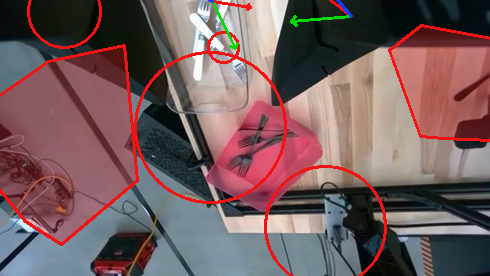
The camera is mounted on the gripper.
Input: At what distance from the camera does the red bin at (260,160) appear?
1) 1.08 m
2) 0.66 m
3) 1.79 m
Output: 2)
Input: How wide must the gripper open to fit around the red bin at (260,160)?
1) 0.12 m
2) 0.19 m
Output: 2)
